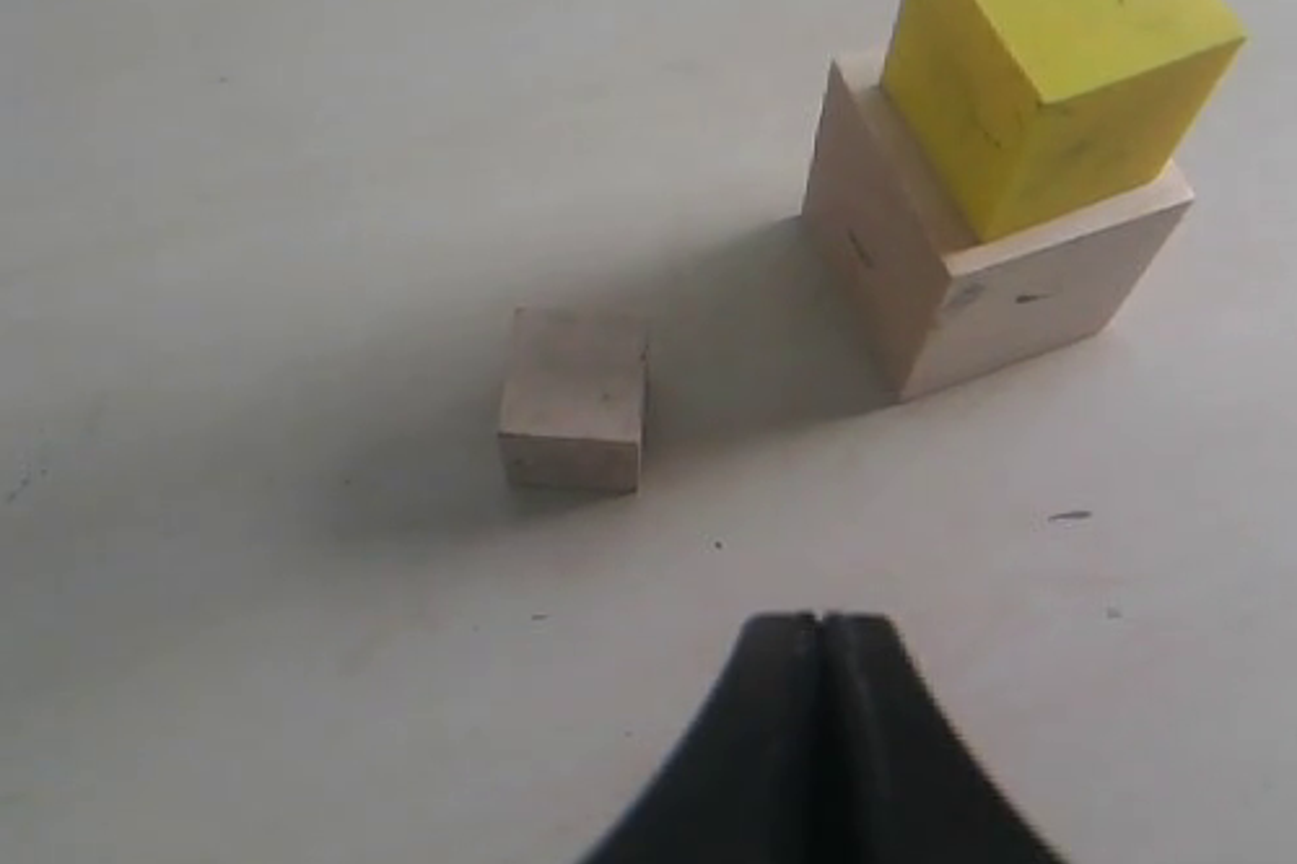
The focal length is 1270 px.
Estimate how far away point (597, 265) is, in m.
0.419
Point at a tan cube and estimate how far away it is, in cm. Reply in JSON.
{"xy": [958, 304], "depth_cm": 35.6}
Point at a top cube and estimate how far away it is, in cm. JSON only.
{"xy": [1062, 40], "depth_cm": 29.8}
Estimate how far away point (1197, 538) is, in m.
0.401
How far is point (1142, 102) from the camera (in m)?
0.311
